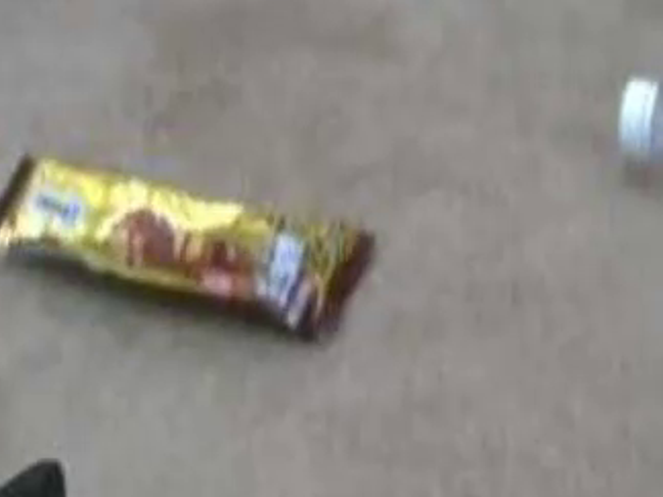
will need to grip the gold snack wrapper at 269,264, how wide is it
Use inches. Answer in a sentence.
The gold snack wrapper at 269,264 has a width of 2.1 inches.
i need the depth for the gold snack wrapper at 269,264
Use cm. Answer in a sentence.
In camera coordinates, the gold snack wrapper at 269,264 has a depth of 49.7 centimeters.
